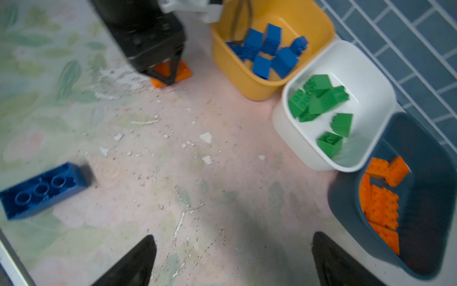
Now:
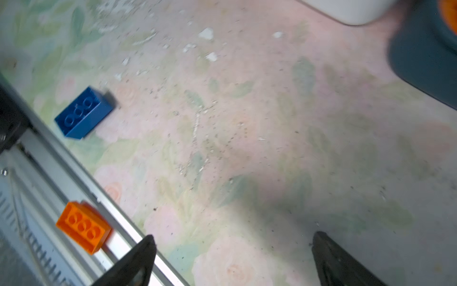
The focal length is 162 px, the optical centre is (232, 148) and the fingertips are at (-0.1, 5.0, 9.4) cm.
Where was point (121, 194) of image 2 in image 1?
out of view
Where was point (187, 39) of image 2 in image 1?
[187, 136]
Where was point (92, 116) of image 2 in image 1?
[59, 197]
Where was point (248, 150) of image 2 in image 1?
[224, 259]
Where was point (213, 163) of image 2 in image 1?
[189, 269]
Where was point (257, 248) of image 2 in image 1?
out of view
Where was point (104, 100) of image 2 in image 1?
[79, 175]
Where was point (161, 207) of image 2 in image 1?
out of view
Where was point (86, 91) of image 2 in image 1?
[63, 167]
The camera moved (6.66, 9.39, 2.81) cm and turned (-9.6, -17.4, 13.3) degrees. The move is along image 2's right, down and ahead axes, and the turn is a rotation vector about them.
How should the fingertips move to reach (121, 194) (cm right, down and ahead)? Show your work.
In image 1: out of view, so can't triangulate
Depth ≈ 21.6 cm
Right of the camera ≈ -14.9 cm
Down from the camera ≈ 5.7 cm
From the fingertips = (right, down, depth) - fingertips = (-14.9, 5.7, 21.6) - (-0.1, 5.0, 9.4) = (-14.8, 0.7, 12.2) cm
If I closed now, would that point be between the fingertips? no
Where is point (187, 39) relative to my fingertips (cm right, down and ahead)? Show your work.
In image 1: (187, 136)
Lens distortion: small, but non-square pixels can throw off triangulation
Depth ≈ 23.5 cm
Right of the camera ≈ -6.6 cm
Down from the camera ≈ -14.8 cm
From the fingertips = (right, down, depth) - fingertips = (-6.6, -14.8, 23.5) - (-0.1, 5.0, 9.4) = (-6.5, -19.8, 14.1) cm
If I closed now, would that point be between the fingertips? no
